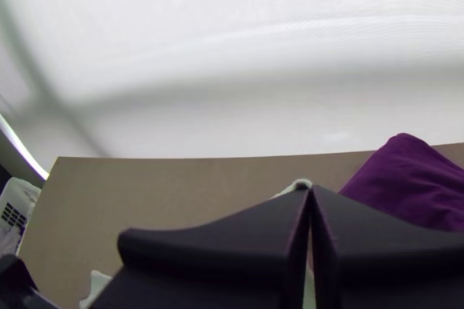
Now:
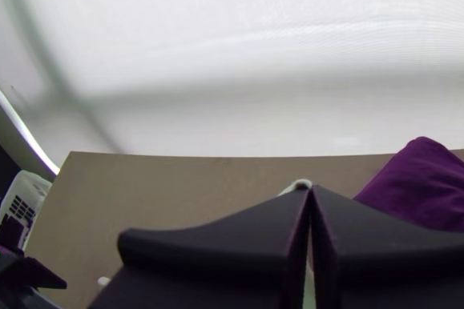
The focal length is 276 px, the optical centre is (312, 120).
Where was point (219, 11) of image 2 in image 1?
[197, 13]
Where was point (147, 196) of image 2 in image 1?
[134, 199]
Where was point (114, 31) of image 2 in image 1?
[96, 35]
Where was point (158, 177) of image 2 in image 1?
[143, 179]
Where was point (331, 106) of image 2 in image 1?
[312, 104]
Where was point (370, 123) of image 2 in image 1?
[352, 120]
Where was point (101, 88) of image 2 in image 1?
[85, 92]
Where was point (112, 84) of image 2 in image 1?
[96, 88]
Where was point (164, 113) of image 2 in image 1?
[148, 115]
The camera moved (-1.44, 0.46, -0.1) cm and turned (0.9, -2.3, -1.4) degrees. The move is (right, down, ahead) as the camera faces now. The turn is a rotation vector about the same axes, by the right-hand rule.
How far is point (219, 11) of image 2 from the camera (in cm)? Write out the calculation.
Same point in image 1: (197, 13)
Lens distortion: too large to triangulate
Depth by eye ≈ 40.1 cm
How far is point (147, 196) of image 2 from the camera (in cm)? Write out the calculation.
Same point in image 1: (134, 199)
Lens distortion: too large to triangulate
Depth by eye ≈ 49.0 cm
